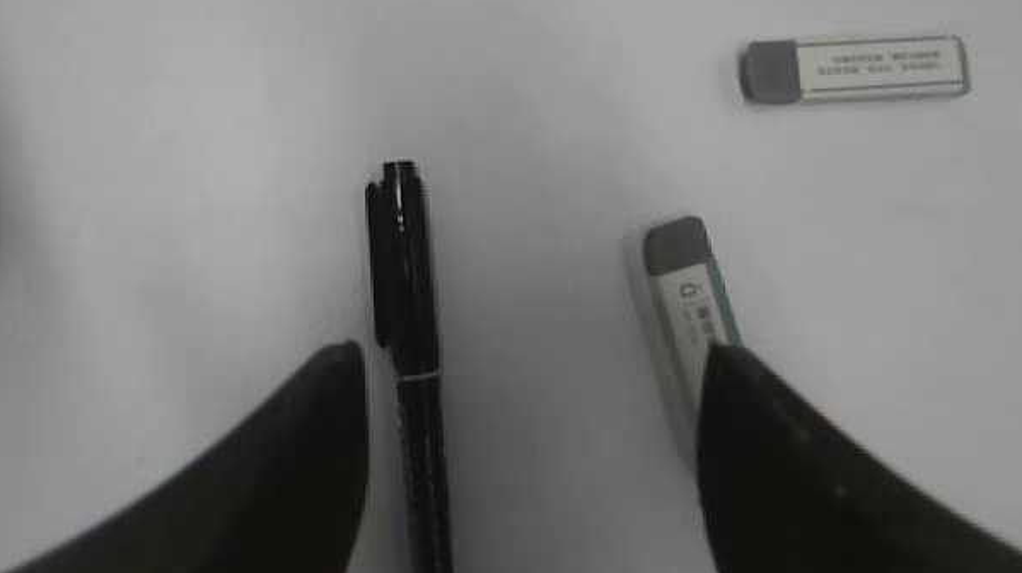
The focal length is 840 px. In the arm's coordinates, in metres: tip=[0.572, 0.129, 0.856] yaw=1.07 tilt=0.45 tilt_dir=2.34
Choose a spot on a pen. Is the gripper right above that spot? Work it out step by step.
Pen: pixel (405, 318)
Going straight down, the gripper lands at: (478, 347)
Gap right in the image: about -0.018 m
Gap up in the image: about 0.007 m
Image right, in the arm's axes = (cos(yaw), sin(yaw)) = (cos(1.07), sin(1.07)) = (0.480, 0.877)
Image up, in the arm's axes = (-sin(yaw), cos(yaw)) = (-0.877, 0.480)
Move = gap right * image right + gap up * image up = -0.018 * (0.480, 0.877) + 0.007 * (-0.877, 0.480) = (-0.015, -0.012) m
Goal = tip + move = (0.572, 0.129) + (-0.015, -0.012) = (0.557, 0.117) m
Distance to move = sqrt((-0.015)^2 + (-0.012)^2) = 0.019 m
Lined up (within 0.02 m)? 0.019 < 0.02, so yes
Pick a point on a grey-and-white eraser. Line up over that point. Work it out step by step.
Grey-and-white eraser: pixel (860, 67)
Going straight down, the gripper lands at: (478, 347)
Gap right in the image: about 0.095 m
Gap up in the image: about 0.069 m
Image right, in the arm's axes = (cos(yaw), sin(yaw)) = (cos(1.07), sin(1.07)) = (0.480, 0.877)
Image up, in the arm's axes = (-sin(yaw), cos(yaw)) = (-0.877, 0.480)
Move = gap right * image right + gap up * image up = 0.095 * (0.480, 0.877) + 0.069 * (-0.877, 0.480) = (-0.015, 0.116) m
Goal = tip + move = (0.572, 0.129) + (-0.015, 0.116) = (0.557, 0.245) m
Distance to move = sqrt((-0.015)^2 + 0.116^2) = 0.117 m
Lined up already (within 0.02 m)? 0.117 >= 0.02, so no
